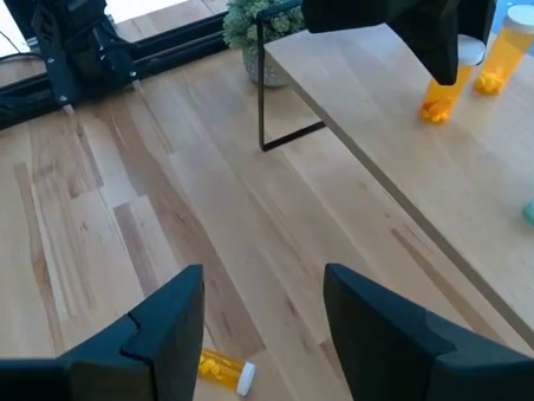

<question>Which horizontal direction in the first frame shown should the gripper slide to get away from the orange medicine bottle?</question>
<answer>left</answer>
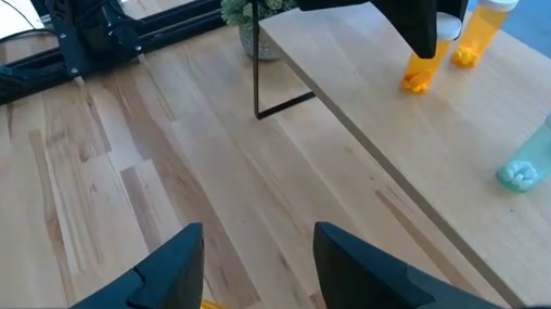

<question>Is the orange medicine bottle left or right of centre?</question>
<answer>right</answer>
